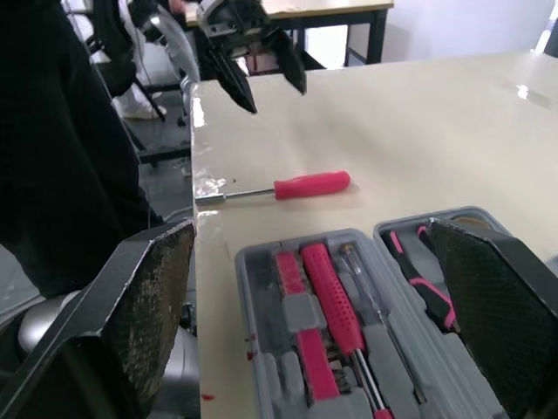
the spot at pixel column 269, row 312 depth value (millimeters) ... 259
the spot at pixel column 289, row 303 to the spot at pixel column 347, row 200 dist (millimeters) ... 163
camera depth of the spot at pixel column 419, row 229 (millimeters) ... 322
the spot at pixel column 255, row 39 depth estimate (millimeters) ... 349
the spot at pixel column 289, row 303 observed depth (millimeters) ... 258
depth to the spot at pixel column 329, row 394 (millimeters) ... 206
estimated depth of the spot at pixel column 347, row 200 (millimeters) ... 382
